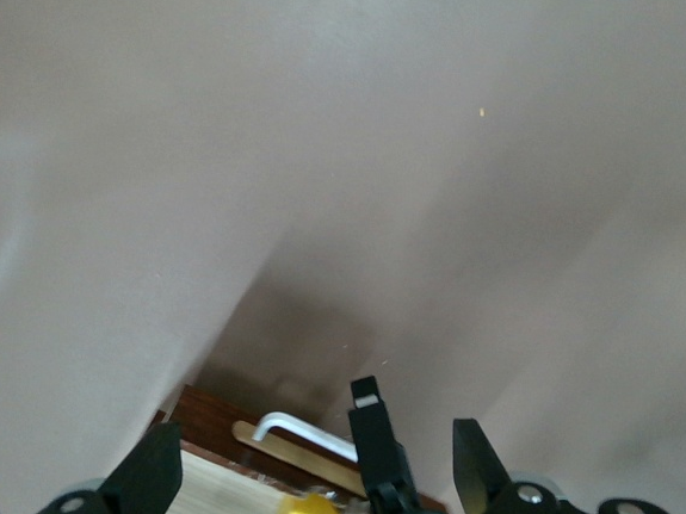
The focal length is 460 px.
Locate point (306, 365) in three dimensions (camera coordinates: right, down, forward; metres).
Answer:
(-0.046, 0.136, 0.577)

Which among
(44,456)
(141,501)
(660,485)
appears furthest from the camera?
(660,485)

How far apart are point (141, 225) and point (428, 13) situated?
1.245ft

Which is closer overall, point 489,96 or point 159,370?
point 489,96

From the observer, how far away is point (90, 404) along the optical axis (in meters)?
0.580

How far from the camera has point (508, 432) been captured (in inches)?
24.40

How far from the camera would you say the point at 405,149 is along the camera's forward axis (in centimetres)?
50.2

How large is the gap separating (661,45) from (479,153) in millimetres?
217

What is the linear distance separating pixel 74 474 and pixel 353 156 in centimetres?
55.4

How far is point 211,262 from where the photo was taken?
1.745 ft

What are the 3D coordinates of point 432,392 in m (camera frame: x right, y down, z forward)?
(0.116, 0.177, 0.596)

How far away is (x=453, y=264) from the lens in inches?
21.41

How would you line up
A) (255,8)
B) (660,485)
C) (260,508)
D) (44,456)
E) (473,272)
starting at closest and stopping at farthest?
(255,8)
(260,508)
(473,272)
(44,456)
(660,485)

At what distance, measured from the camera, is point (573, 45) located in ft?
1.564

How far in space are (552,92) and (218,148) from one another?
36.2 centimetres

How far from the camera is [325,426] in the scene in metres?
0.605

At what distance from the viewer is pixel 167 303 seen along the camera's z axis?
0.545m

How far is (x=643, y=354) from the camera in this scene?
592 mm

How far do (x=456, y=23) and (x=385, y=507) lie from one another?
45.0cm

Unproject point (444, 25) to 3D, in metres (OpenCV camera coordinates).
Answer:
(0.103, -0.236, 0.467)

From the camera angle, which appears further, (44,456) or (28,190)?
(44,456)

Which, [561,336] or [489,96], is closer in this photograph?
[489,96]

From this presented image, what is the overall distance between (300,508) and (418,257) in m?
0.291
